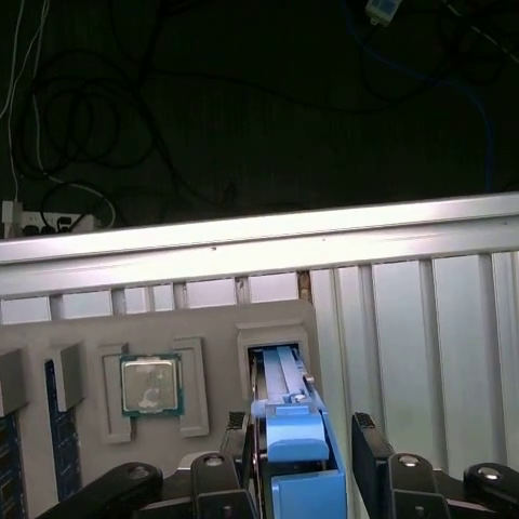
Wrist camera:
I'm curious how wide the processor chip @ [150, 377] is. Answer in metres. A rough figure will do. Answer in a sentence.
For the processor chip @ [150, 377], the width is 0.03 m.
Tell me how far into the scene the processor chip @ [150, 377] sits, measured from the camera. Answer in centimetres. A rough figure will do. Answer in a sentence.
The estimated depth of the processor chip @ [150, 377] from the camera is 25 cm.
